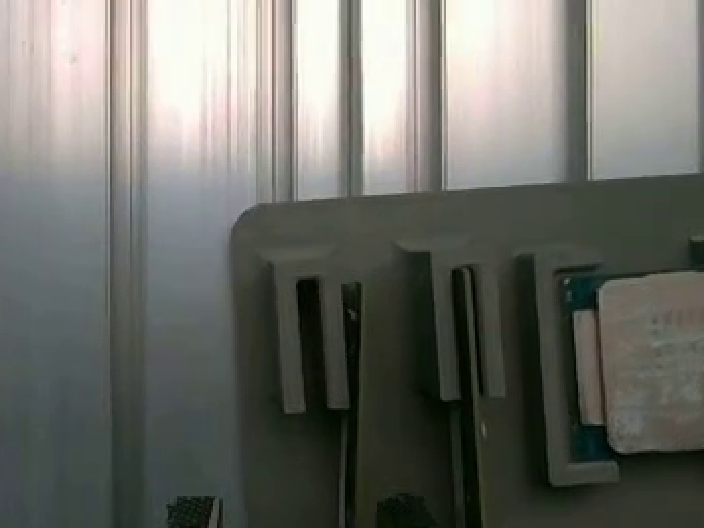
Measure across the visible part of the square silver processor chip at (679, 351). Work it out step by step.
Real span ≈ 4.3 cm
Edges: (675, 272), (686, 449)
Apparent span = √((686 − 675)² + (449 − 272)²) = 177 px
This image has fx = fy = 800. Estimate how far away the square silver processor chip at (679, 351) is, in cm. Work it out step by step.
Distance = focal length × real span ÷ apparent span = 800 × 4.3 ÷ 177 = 19.4 cm
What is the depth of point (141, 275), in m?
0.211
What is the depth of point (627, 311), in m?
0.192
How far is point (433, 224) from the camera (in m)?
0.205
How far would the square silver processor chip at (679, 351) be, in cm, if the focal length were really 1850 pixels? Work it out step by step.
Distance = focal length × real span ÷ apparent span = 1850 × 4.3 ÷ 177 = 44.9 cm
